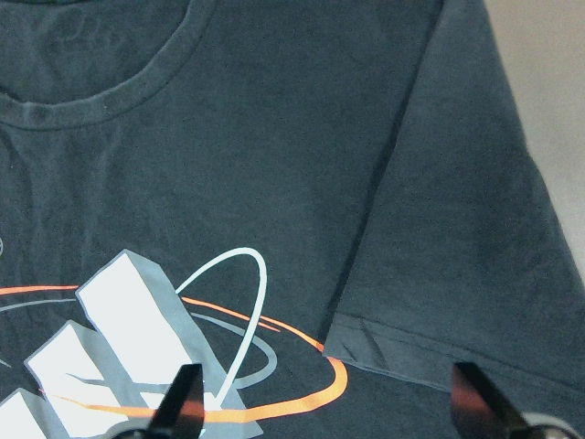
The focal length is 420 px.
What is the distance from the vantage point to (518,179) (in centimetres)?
23.0

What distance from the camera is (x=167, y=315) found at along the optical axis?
0.238 m

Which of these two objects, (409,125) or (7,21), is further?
(7,21)

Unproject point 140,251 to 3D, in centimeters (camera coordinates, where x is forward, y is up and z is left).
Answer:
(24.6, -1.9, 8.9)

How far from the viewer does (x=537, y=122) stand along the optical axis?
247 millimetres

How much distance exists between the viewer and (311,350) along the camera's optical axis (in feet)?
0.761

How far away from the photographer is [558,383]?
0.207m

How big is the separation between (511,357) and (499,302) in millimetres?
28

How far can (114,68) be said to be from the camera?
0.249m

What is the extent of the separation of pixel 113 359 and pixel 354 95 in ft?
0.662

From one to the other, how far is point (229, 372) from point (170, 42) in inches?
7.53

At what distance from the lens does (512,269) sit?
220 mm

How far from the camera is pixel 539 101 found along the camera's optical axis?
249mm

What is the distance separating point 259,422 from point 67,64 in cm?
23.5

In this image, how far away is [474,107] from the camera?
236mm

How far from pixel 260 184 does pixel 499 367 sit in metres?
0.159

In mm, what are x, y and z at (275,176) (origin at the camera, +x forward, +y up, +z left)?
(243, 24, 10)

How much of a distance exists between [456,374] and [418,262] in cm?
9.7

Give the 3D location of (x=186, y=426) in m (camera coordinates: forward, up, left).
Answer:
(0.116, -0.058, 0.030)
